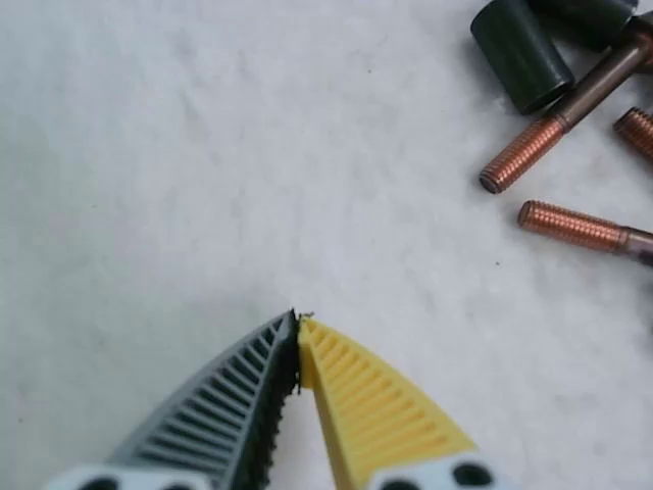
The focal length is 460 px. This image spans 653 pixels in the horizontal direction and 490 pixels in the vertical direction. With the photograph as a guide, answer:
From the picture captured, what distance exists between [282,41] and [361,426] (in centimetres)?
14.7

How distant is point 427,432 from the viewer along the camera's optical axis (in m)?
0.088

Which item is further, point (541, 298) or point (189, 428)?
point (541, 298)

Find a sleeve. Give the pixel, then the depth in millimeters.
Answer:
[521, 57], 151 millimeters

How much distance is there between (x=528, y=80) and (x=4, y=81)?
201 mm

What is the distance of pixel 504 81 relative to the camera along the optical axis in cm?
16.0

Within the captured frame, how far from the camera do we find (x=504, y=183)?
153 millimetres

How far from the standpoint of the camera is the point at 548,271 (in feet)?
0.502

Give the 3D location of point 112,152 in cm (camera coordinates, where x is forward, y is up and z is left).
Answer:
(17.8, 3.7, 8.3)

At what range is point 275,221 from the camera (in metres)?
0.167

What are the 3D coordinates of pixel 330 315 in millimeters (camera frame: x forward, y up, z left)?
(159, -24, -1)

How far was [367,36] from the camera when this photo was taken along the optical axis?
175mm

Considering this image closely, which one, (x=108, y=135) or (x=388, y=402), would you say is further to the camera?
(x=108, y=135)

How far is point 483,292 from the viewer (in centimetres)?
15.4

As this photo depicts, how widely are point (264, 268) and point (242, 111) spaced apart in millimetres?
62

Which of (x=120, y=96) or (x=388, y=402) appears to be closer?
(x=388, y=402)

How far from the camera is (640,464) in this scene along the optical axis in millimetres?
142

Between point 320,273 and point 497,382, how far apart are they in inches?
2.67
